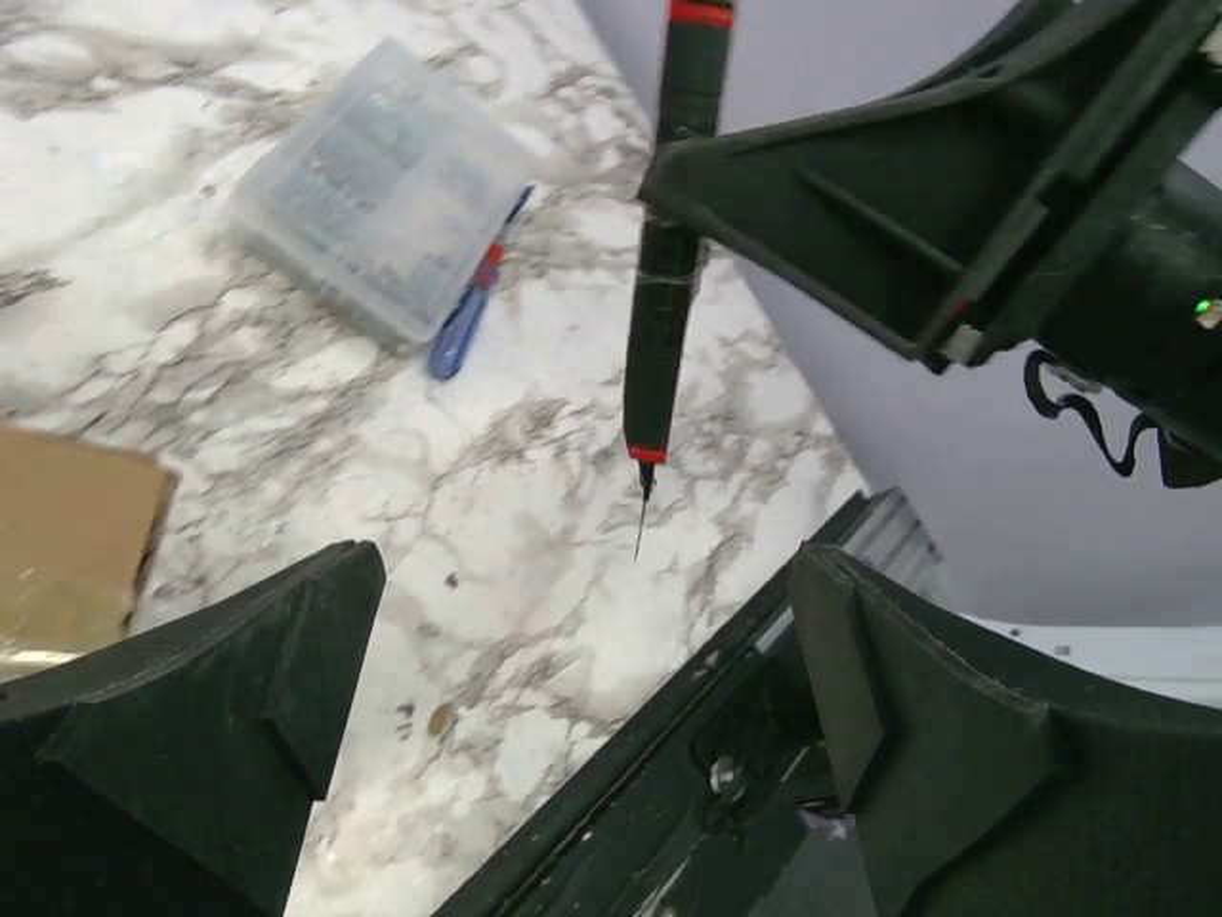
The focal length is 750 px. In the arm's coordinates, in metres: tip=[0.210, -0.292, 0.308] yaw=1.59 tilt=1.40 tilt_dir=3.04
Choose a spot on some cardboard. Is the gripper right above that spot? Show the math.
Cardboard: at (83, 507)
Where the gripper would land: (244, 737)
Error right in the image ≈ -0.086 m
Error up in the image ≈ 0.029 m
Image right, in the arm's axes = (cos(yaw), sin(yaw)) = (cos(1.59), sin(1.59)) = (-0.019, 1.000)
Image up, in the arm's axes = (-sin(yaw), cos(yaw)) = (-1.000, -0.019)
Move = error right × image right + error up × image up = -0.086 × (-0.019, 1.000) + 0.029 × (-1.000, -0.019) = (-0.027, -0.087) m
Goal = tip + move = (0.210, -0.292) + (-0.027, -0.087) = (0.183, -0.379) m
Distance to move = √((-0.027)² + (-0.087)²) = 0.091 m
Lined up (within 0.02 m)? 0.091 ≥ 0.02, so no
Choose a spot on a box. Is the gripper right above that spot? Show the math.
Box: at (379, 205)
Where the gripper would land: (244, 737)
Error right in the image ≈ 0.001 m
Error up in the image ≈ 0.313 m
Image right, in the arm's axes = (cos(yaw), sin(yaw)) = (cos(1.59), sin(1.59)) = (-0.019, 1.000)
Image up, in the arm's axes = (-sin(yaw), cos(yaw)) = (-1.000, -0.019)
Move = error right × image right + error up × image up = 0.001 × (-0.019, 1.000) + 0.313 × (-1.000, -0.019) = (-0.313, -0.005) m
Goal = tip + move = (0.210, -0.292) + (-0.313, -0.005) = (-0.103, -0.297) m
Distance to move = √((-0.313)² + (-0.005)²) = 0.313 m
Lined up (within 0.02 m)? 0.313 ≥ 0.02, so no
